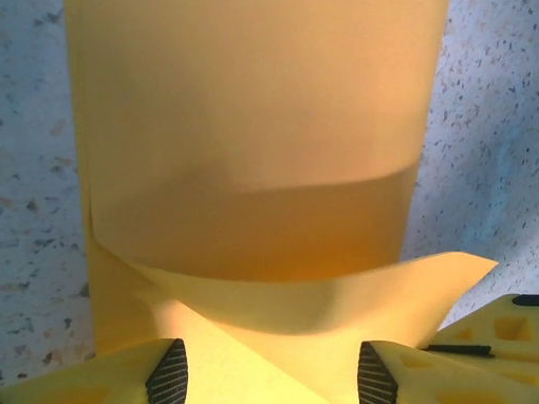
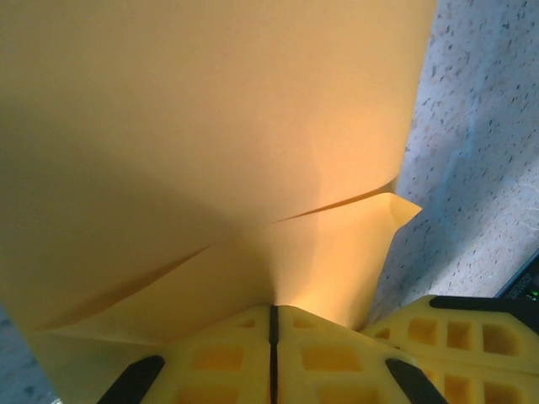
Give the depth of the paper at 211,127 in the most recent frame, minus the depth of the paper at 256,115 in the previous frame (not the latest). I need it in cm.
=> -3.2 centimeters
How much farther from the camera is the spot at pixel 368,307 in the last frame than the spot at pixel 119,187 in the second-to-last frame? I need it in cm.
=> 5.3 centimeters
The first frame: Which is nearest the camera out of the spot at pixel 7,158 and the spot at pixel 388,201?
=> the spot at pixel 7,158
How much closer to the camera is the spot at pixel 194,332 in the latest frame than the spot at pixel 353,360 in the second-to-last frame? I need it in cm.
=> 4.7 centimeters
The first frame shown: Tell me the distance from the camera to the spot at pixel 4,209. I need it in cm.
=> 6.9 centimeters
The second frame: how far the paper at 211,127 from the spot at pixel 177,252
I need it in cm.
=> 2.6 centimeters
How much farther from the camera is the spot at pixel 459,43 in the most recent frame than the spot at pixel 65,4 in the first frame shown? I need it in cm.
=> 3.4 centimeters
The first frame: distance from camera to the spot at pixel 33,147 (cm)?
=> 6.9 centimeters
